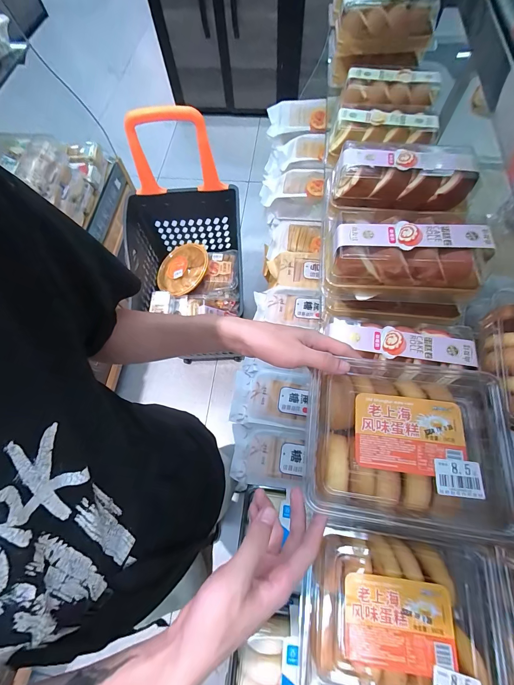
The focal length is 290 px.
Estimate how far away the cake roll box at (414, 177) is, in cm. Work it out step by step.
Edge pixels: (334, 174), (478, 180)
Real span ~ 20.8 cm
Span in the image = sqrt((478 - 334)**2 + (180 - 174)**2) = 144 px
Depth = focal length * real span / span in the image = 290 * 20.8 / 144 = 41.9 cm
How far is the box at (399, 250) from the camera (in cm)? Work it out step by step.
Edge pixels: (325, 255), (493, 255)
Real span ~ 22.1 cm
Span in the image = 493 - 325 = 168 px
Depth = focal length * real span / span in the image = 290 * 22.1 / 168 = 38.1 cm
